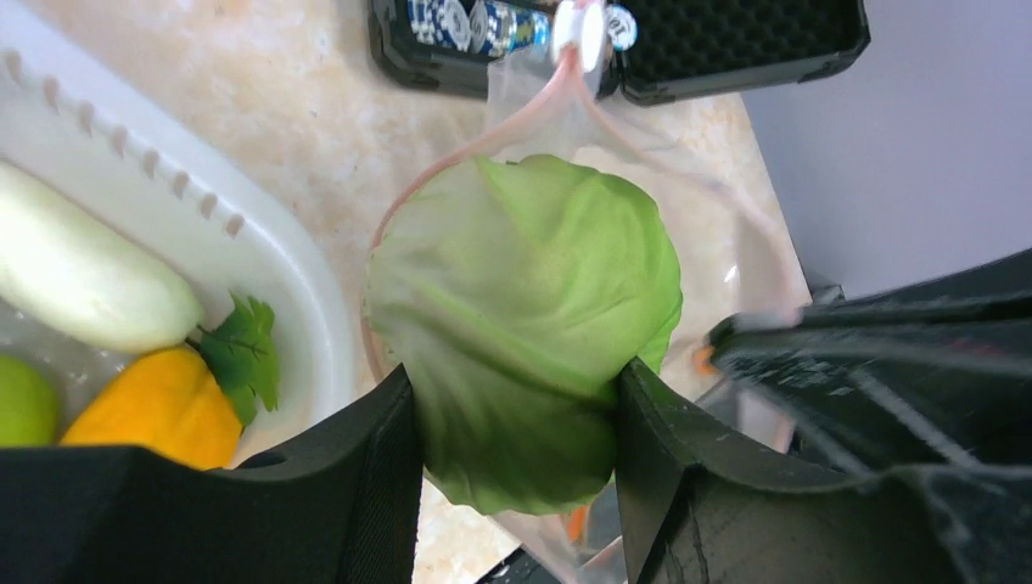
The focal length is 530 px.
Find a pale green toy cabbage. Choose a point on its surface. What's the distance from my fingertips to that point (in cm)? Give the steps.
Where the fingertips would meet: at (524, 360), depth: about 14.9 cm
Pale green toy cabbage: at (525, 282), depth: about 11.0 cm
Ahead = object depth - fingertip depth = 11.0 - 14.9 = -3.9 cm
Right of the fingertips: about 0.0 cm
Down from the fingertips: about -2.1 cm
Straight-line distance = sqrt(ahead^2 + right^2 + down^2) = sqrt((-3.9)^2 + 0.0^2 + (-2.1)^2) = 4.4 cm
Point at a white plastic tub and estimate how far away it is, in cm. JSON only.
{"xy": [88, 136], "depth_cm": 19.3}
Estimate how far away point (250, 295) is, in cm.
24.8
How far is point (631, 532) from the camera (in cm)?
10.6
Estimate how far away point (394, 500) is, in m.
0.091
